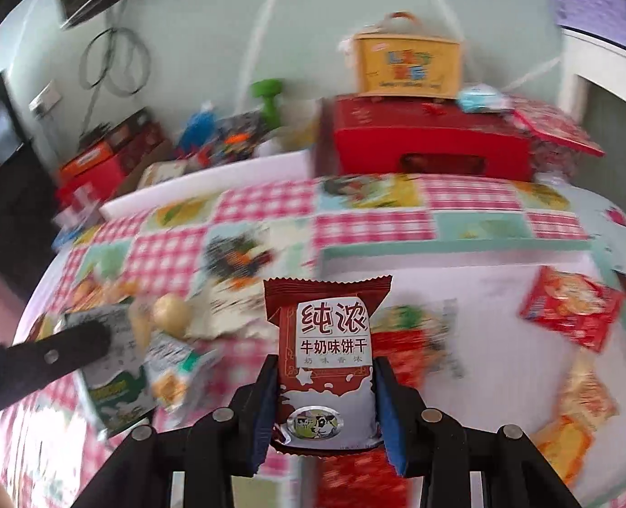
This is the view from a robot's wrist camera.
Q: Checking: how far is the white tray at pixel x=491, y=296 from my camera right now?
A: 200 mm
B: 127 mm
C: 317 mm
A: A: 200 mm
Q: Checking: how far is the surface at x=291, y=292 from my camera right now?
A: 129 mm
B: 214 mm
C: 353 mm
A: A: 129 mm
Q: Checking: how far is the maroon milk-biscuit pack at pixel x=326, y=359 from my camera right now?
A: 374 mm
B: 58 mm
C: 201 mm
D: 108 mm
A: D: 108 mm
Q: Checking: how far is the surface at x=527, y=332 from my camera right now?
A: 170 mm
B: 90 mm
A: A: 170 mm
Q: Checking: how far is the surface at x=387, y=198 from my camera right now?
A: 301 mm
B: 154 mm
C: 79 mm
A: A: 301 mm
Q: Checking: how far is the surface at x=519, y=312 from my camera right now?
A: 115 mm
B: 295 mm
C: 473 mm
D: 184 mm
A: D: 184 mm
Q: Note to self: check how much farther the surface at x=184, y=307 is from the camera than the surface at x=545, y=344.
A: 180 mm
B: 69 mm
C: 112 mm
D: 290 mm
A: B: 69 mm
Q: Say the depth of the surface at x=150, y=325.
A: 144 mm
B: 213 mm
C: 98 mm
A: B: 213 mm
